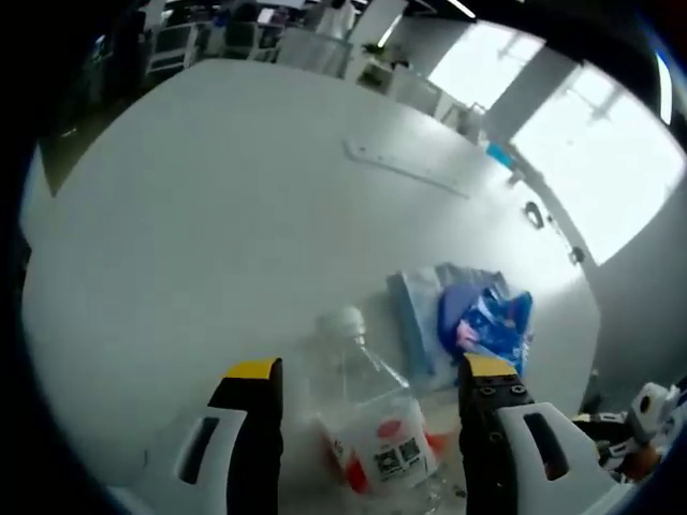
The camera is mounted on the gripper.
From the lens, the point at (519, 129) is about 1.91 m away.
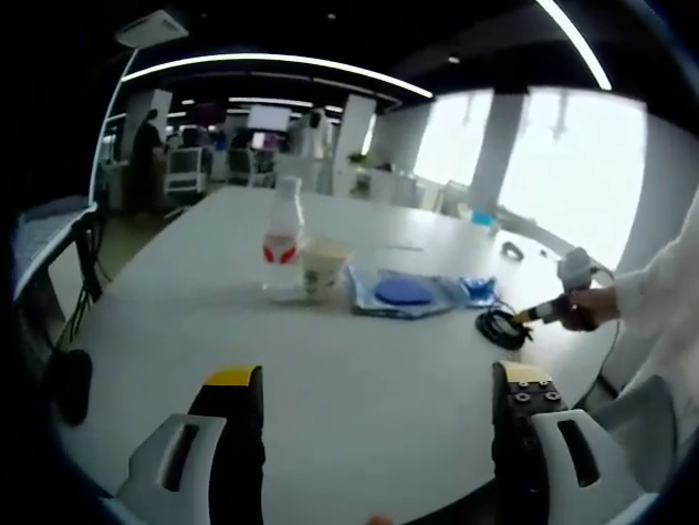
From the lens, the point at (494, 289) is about 0.52 m away.
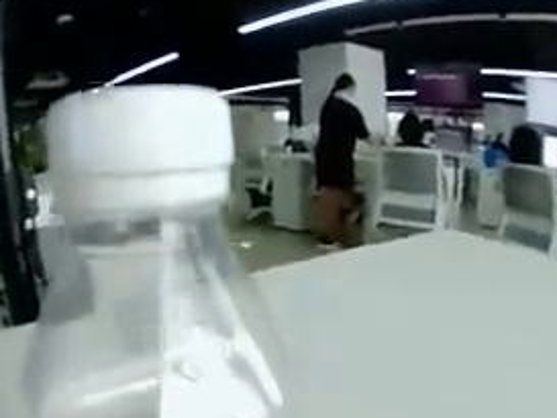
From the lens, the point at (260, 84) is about 5.70 m away.
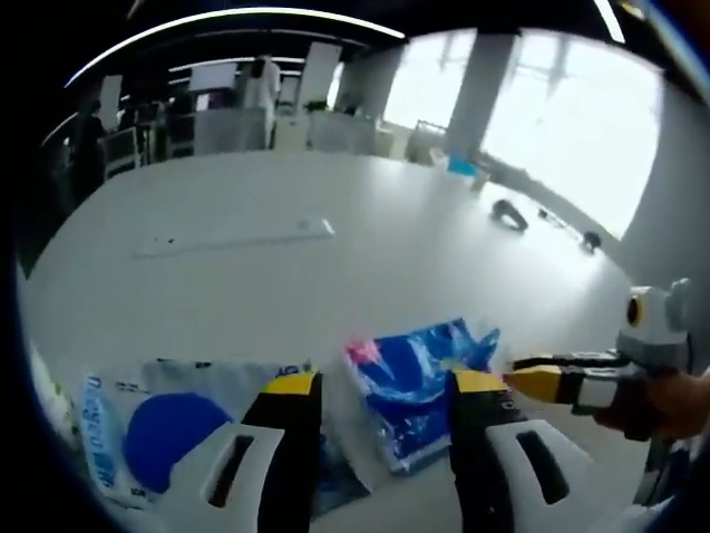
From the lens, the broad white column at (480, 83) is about 1.83 m away.
